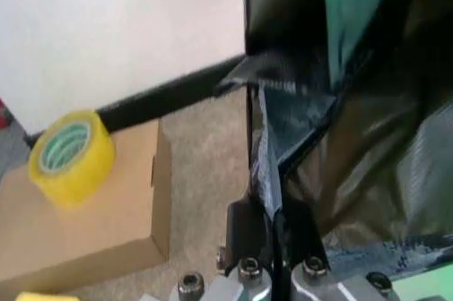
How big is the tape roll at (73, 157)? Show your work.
True size: about 12.7 cm
Opposite edges: (47, 129), (99, 185)
Apparent size = sqrt((99 - 47)^2 + (185 - 129)^2) = 76 px
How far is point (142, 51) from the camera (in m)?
0.515
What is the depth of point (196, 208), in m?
0.462
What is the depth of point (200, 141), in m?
0.534
